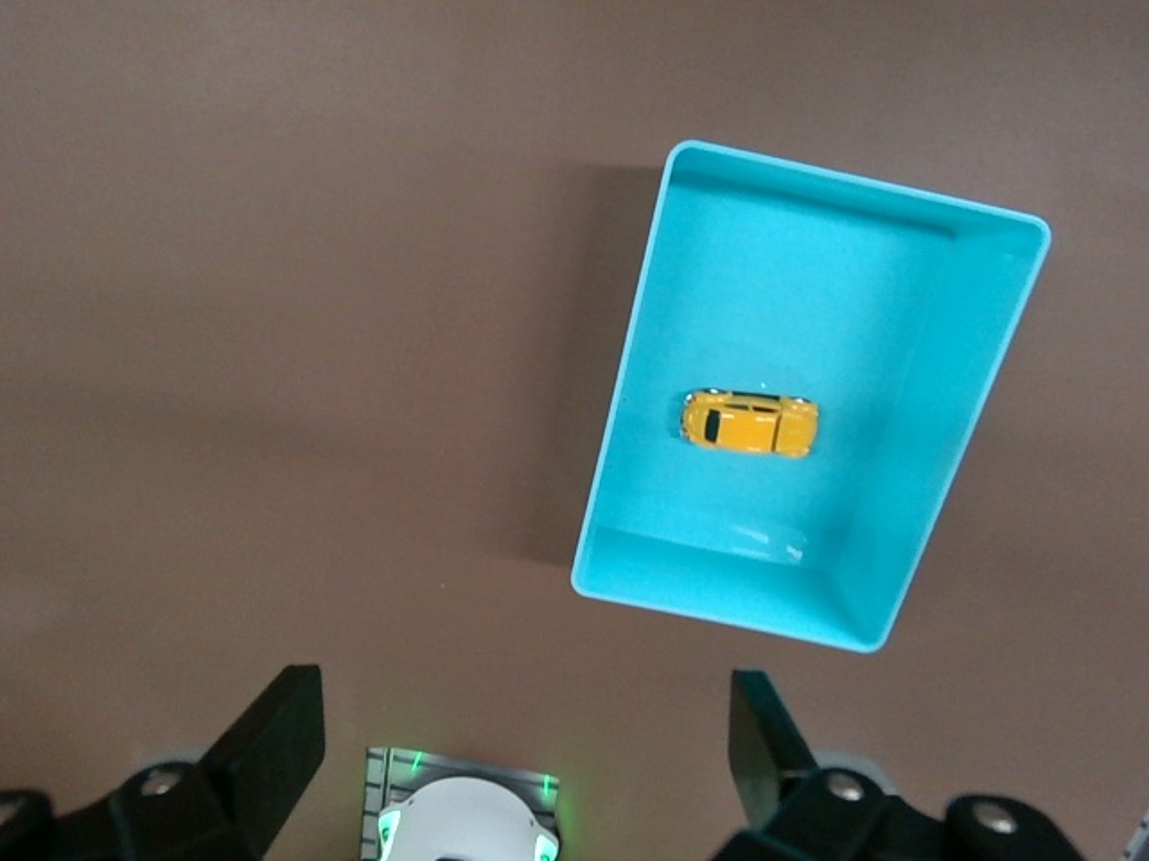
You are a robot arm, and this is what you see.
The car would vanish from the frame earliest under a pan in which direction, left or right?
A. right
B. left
B. left
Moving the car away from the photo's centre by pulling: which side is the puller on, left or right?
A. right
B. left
A. right
